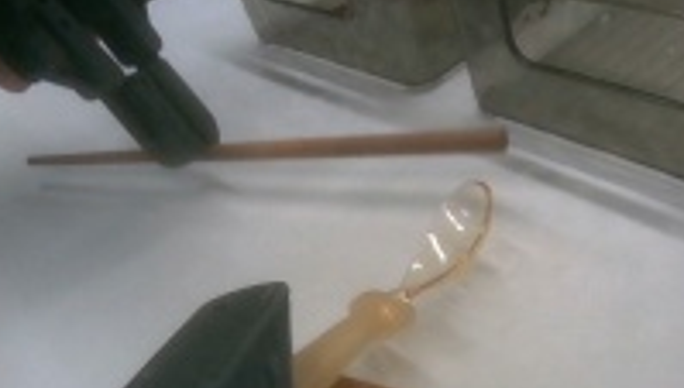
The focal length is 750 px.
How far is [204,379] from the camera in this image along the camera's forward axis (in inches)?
2.94

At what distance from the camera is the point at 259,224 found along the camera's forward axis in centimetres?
30.6

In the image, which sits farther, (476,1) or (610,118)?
(476,1)

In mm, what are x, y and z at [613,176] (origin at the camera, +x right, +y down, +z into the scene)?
(97, -7, 258)

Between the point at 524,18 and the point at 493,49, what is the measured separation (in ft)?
0.08

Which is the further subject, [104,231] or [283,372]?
[104,231]

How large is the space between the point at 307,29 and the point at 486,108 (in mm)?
123

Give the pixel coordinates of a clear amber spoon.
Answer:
(414,279)

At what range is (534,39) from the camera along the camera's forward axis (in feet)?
0.90

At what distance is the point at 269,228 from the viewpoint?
0.30 meters

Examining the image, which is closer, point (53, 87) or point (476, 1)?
point (476, 1)

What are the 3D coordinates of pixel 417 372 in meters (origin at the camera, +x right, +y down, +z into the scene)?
(0.023, 0.053, 0.218)

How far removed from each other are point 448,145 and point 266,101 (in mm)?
121

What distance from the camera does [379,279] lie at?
0.26 m

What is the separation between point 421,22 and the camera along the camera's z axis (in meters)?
0.33

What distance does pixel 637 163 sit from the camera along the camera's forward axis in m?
0.26

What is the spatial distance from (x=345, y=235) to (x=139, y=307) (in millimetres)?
81

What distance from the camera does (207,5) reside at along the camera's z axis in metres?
0.52
